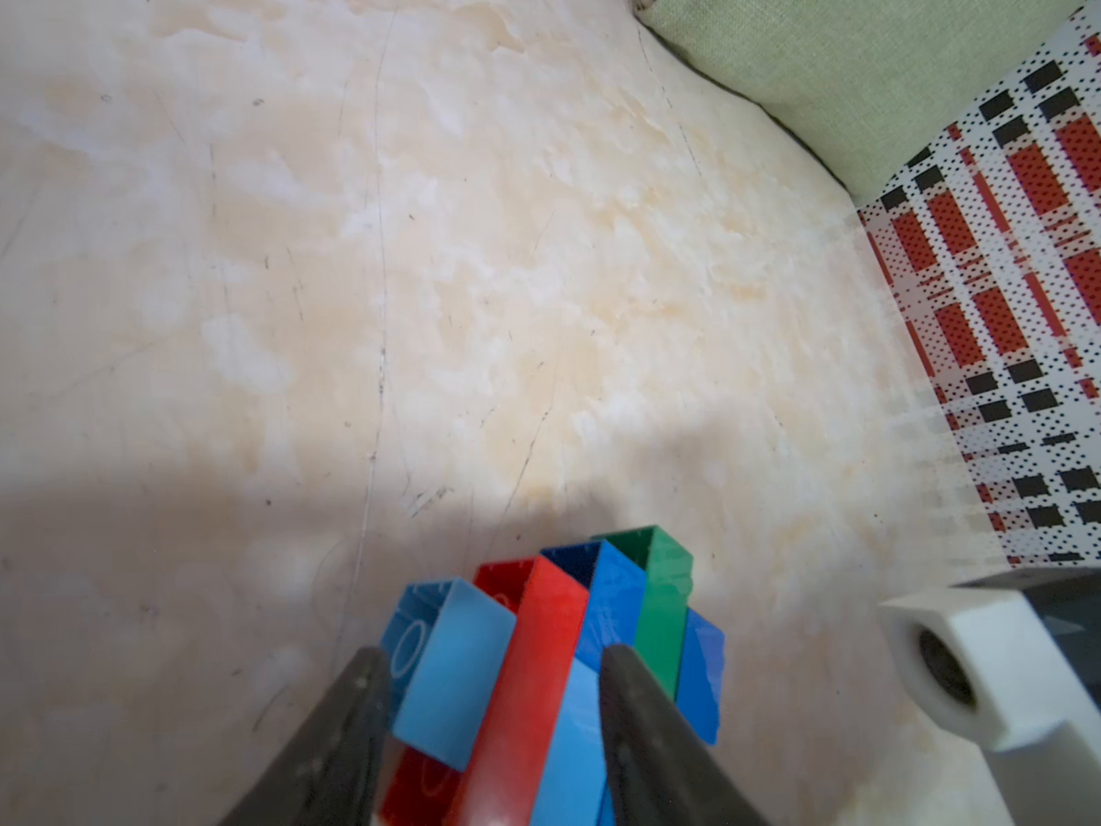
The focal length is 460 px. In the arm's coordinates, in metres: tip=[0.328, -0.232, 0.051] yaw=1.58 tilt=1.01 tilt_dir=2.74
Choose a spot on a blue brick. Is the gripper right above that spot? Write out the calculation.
Blue brick: at (446, 638)
Going straight down, the gripper lands at: (468, 668)
Gap right in the image: about -0.006 m
Gap up in the image: about 0.006 m
Image right, in the arm's axes = (cos(yaw), sin(yaw)) = (cos(1.58), sin(1.58)) = (-0.009, 1.000)
Image up, in the arm's axes = (-sin(yaw), cos(yaw)) = (-1.000, -0.009)
Move = gap right * image right + gap up * image up = -0.006 * (-0.009, 1.000) + 0.006 * (-1.000, -0.009) = (-0.006, -0.006) m
Goal = tip + move = (0.328, -0.232) + (-0.006, -0.006) = (0.322, -0.238) m
Distance to move = sqrt((-0.006)^2 + (-0.006)^2) = 0.008 m
Lined up (within 0.02 m)? 0.008 < 0.02, so yes
